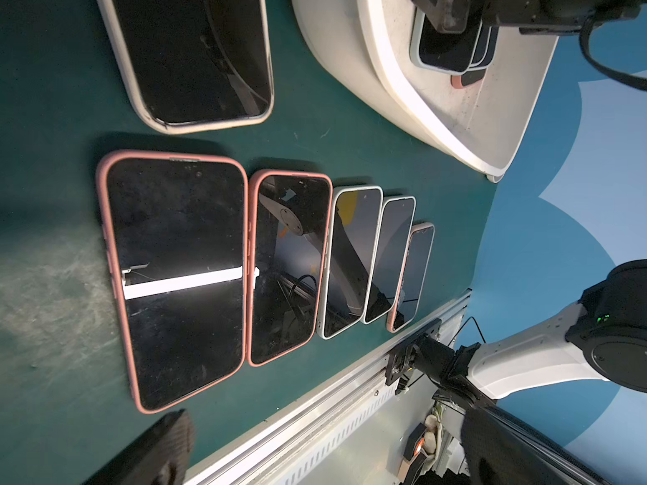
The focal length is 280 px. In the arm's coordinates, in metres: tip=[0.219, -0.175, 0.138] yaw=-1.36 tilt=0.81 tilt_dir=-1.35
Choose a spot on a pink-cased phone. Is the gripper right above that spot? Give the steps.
Pink-cased phone: pixel (126, 153)
Where the gripper would land: (185, 281)
Gap right in the picture ≈ -0.012 m
Gap up in the picture ≈ 0.069 m
Picture right, in the arm's axes = (cos(yaw), sin(yaw)) = (cos(-1.36), sin(-1.36)) = (0.209, -0.978)
Picture up, in the arm's axes = (-sin(yaw), cos(yaw)) = (0.978, 0.209)
Move = gap right · picture right + gap up · picture up = -0.012 · (0.209, -0.978) + 0.069 · (0.978, 0.209) = (0.065, 0.026) m
Goal = tip + move = (0.219, -0.175) + (0.065, 0.026) = (0.284, -0.149) m
Distance to move = √(0.065² + 0.026²) = 0.070 m
Lined up (within 0.02 m)? 0.070 ≥ 0.02, so no
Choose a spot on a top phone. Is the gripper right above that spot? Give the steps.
Top phone: pixel (290, 197)
Where the gripper would land: (185, 281)
Gap right in the picture ≈ 0.081 m
Gap up in the picture ≈ 0.031 m
Picture right, in the arm's axes = (cos(yaw), sin(yaw)) = (cos(-1.36), sin(-1.36)) = (0.209, -0.978)
Picture up, in the arm's axes = (-sin(yaw), cos(yaw)) = (0.978, 0.209)
Move = gap right · picture right + gap up · picture up = 0.081 · (0.209, -0.978) + 0.031 · (0.978, 0.209) = (0.047, -0.073) m
Goal = tip + move = (0.219, -0.175) + (0.047, -0.073) = (0.266, -0.248) m
Distance to move = √(0.047² + (-0.073)²) = 0.087 m
Lined up (within 0.02 m)? 0.087 ≥ 0.02, so no
